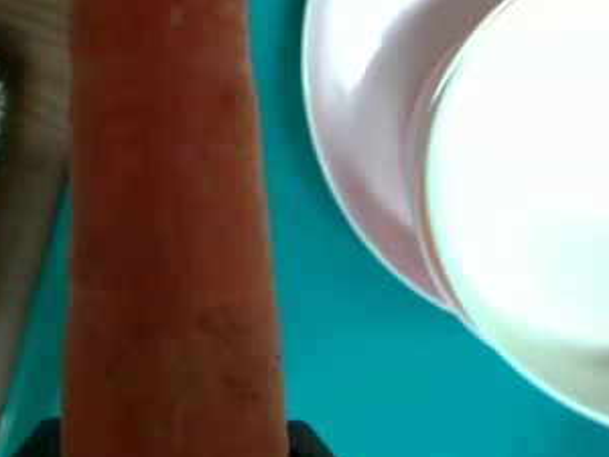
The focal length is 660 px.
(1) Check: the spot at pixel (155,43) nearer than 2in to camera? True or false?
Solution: false
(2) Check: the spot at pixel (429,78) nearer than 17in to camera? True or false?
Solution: true
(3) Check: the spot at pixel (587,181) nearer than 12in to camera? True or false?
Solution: true
